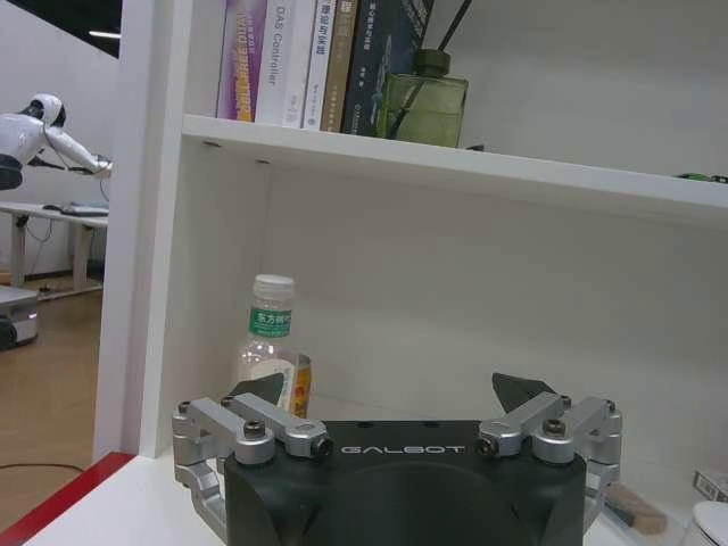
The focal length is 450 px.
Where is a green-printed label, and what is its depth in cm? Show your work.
Pixel: (269, 323)
Opposite edges: (250, 321), (289, 325)
Apparent size = √((289 − 250)² + (325 − 321)²) = 39 px
Physical size ≈ 3.8 cm
Distance = focal length × physical size / apparent size = 450 × 3.8 / 39 = 43.8 cm
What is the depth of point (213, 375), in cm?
56.6
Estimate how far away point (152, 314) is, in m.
0.436
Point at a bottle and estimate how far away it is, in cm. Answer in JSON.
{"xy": [266, 355], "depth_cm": 44.1}
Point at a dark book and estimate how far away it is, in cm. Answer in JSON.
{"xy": [393, 25], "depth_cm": 46.5}
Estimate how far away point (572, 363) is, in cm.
61.7
